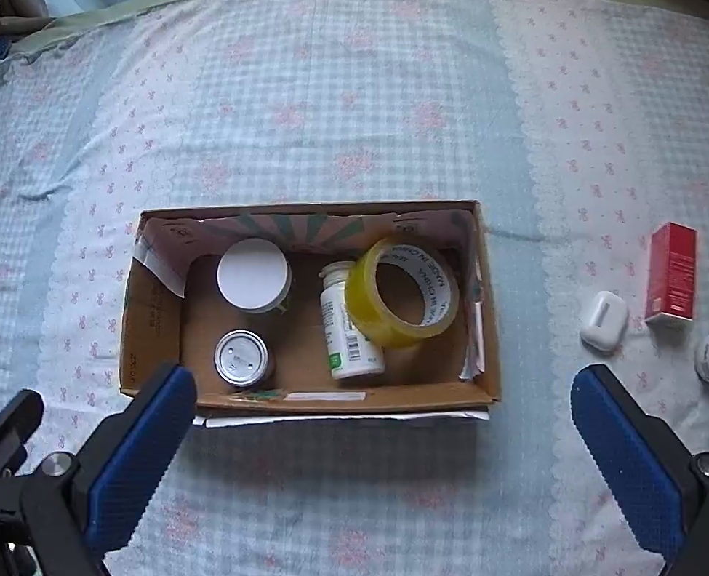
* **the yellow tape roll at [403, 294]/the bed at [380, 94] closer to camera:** The yellow tape roll.
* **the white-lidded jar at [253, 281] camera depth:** 394 mm.
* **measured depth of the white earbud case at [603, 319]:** 387 mm.
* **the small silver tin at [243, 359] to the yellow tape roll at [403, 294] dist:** 161 mm.
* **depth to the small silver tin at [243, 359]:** 386 mm.
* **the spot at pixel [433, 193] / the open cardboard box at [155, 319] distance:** 307 mm.
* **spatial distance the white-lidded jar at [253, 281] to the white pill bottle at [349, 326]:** 95 mm.
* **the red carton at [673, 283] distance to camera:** 361 mm.
